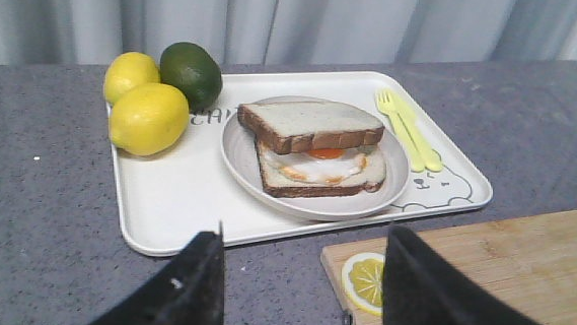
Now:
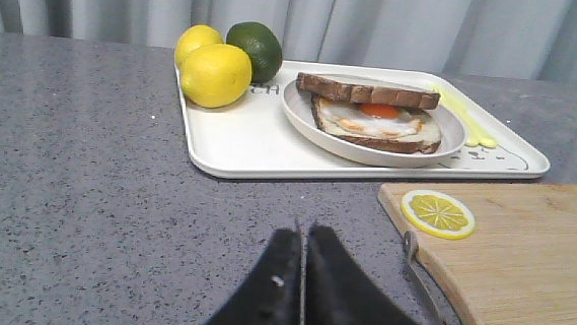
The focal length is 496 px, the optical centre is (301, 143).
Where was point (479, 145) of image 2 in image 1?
[425, 169]
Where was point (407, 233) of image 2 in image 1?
[346, 310]
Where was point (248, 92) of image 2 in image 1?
[188, 125]
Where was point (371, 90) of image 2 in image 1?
[312, 138]
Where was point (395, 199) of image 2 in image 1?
[336, 268]
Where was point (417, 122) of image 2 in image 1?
[361, 157]
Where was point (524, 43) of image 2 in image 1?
[479, 24]
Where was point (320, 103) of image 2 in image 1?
[262, 145]
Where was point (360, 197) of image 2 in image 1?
[303, 259]
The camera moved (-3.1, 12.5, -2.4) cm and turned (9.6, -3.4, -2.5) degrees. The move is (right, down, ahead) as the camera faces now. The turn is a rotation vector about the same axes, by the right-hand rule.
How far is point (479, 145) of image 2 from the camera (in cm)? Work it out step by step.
In image 1: (425, 169)
Lens distortion: small
With the camera's turn undone = (425, 169) rotated by (-9.6, 3.4, 2.5) degrees = (457, 261)
Parallax in y = 261 - 145 = 116 px
Pixels from centre = 261 - 143 = 118 px
Depth = (focal length × move down - pixels from centre × move ahead) / parallax = (496 × 12.5 - 118 × (-2.4)) / 116 = (6200 - (-283.2)) / 116 = 6483.2 / 116 = 55.9 cm
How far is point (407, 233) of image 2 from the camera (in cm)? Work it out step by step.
In image 1: (346, 310)
Lens distortion: small
With the camera's turn undone = (346, 310) rotated by (-9.6, 3.4, 2.5) degrees = (371, 413)
Parallax in y = 413 - 233 = 180 px
Pixels from centre = 413 - 143 = 270 px
Depth = (focal length × move down - pixels from centre × move ahead) / parallax = (496 × 12.5 - 270 × (-2.4)) / 180 = (6200 - (-648)) / 180 = 6848 / 180 = 38.0 cm
